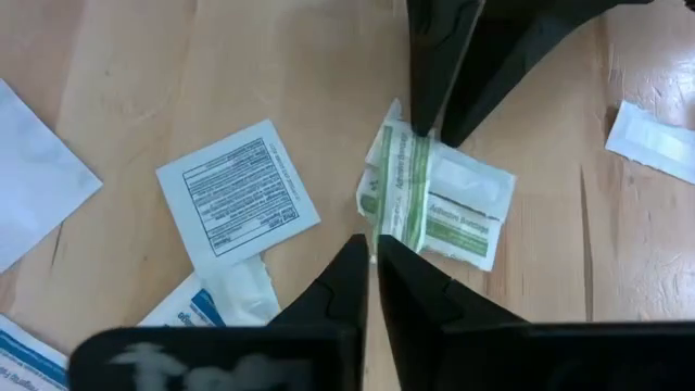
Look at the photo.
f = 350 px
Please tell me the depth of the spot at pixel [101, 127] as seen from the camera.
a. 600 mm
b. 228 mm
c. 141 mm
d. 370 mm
c. 141 mm
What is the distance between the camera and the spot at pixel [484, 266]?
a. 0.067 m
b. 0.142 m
b. 0.142 m
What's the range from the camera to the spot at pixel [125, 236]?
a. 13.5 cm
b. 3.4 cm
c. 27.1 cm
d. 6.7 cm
a. 13.5 cm
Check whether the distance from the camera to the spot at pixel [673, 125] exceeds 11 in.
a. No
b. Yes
a. No
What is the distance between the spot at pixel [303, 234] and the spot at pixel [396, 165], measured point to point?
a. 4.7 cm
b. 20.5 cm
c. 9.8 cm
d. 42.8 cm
a. 4.7 cm
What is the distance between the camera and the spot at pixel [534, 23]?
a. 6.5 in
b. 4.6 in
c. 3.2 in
b. 4.6 in
